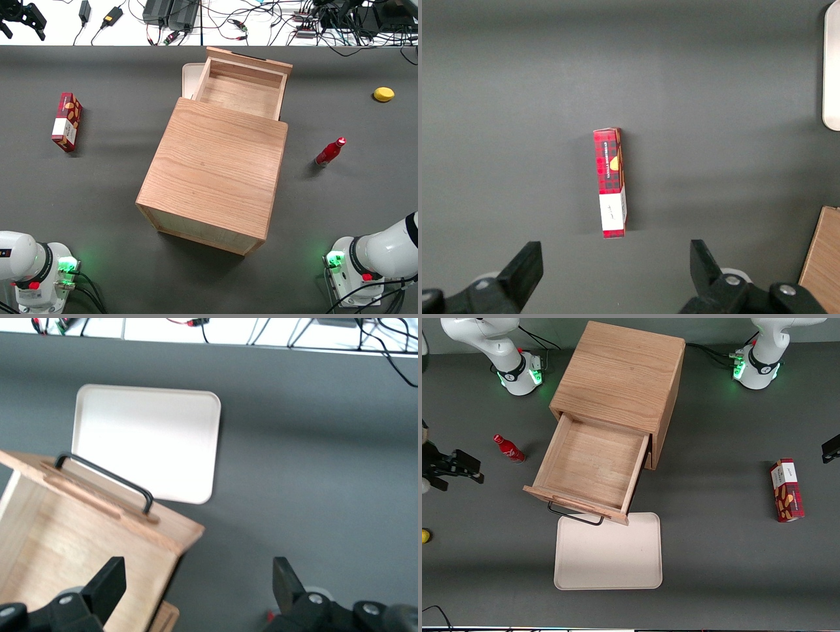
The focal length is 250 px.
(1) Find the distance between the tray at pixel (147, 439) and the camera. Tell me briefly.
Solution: 0.638 metres or so.
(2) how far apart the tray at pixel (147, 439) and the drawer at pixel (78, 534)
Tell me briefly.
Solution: About 0.289 metres, straight-line.
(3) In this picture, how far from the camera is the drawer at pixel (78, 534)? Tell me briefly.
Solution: Looks like 0.436 metres.
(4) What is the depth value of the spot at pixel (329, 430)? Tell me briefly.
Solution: About 0.573 metres.
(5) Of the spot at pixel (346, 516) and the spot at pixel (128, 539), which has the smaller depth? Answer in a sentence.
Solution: The spot at pixel (128, 539) is the nearer one.
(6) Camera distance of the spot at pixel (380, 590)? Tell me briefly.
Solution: Somewhere near 0.556 metres.
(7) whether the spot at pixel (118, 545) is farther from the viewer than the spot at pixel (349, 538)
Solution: no
